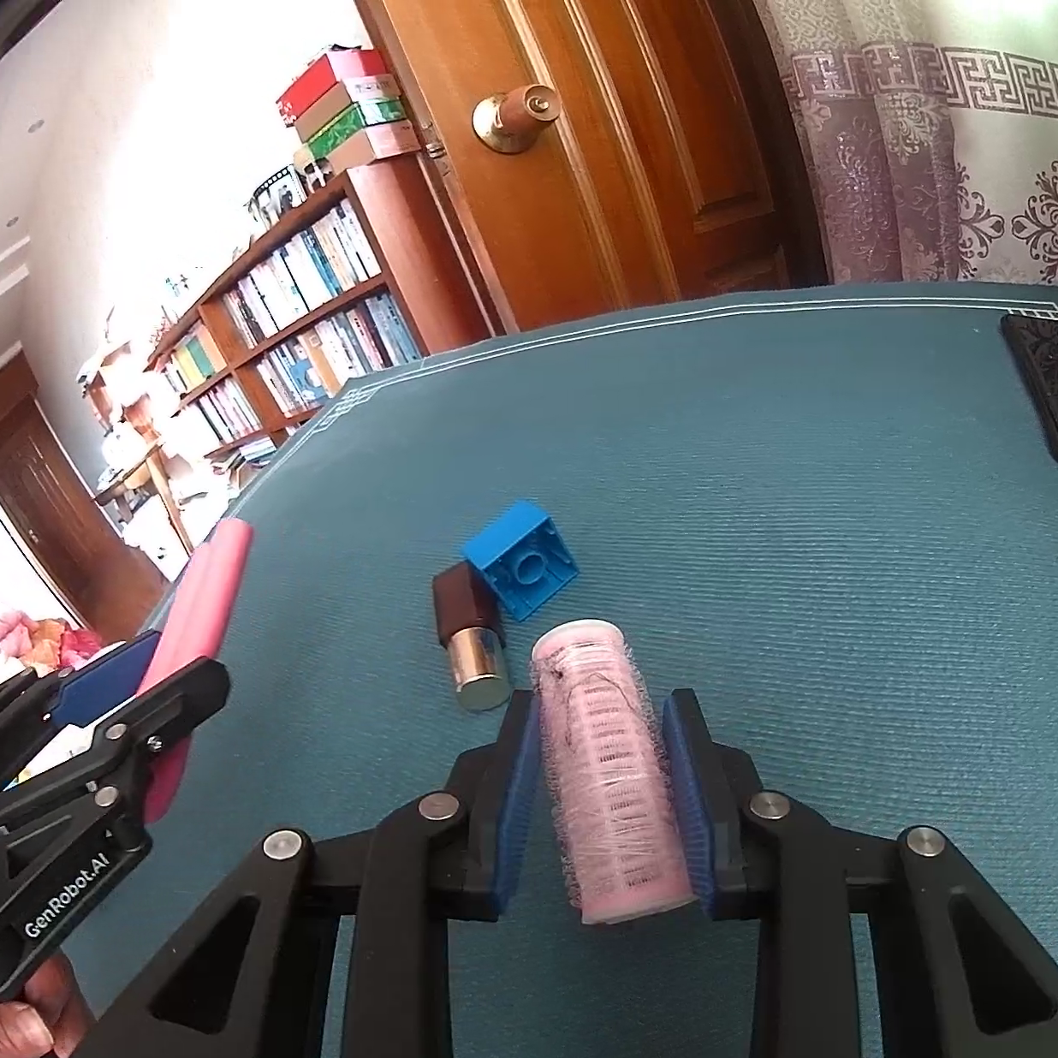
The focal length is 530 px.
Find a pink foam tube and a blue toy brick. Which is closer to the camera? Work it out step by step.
Pink foam tube: pixel (199, 615), depth ≈ 14.1 cm
Blue toy brick: pixel (522, 558), depth ≈ 18.3 cm
Comparison: 14.1 < 18.3
Closer: pink foam tube
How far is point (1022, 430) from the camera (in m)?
0.173
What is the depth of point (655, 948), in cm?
10.3
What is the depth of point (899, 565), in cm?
15.5
